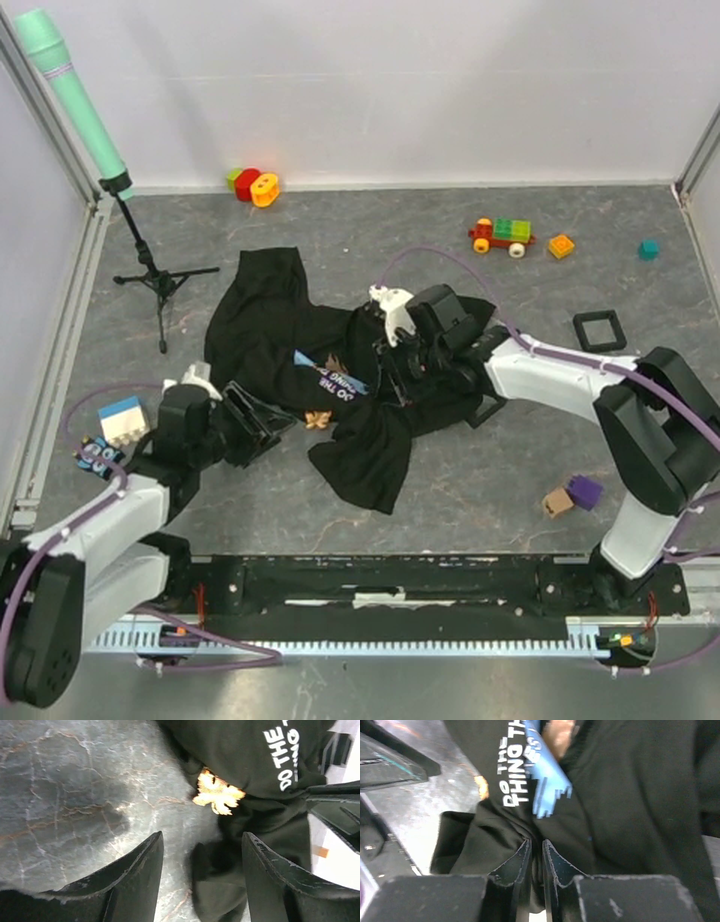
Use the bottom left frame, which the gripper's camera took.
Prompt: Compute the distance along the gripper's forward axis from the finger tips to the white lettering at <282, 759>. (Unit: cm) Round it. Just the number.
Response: 7

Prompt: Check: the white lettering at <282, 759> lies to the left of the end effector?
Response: Nope

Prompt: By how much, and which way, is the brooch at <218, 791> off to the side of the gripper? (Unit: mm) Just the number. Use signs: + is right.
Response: +12

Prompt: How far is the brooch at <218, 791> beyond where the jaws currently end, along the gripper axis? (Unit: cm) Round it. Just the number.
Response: 5

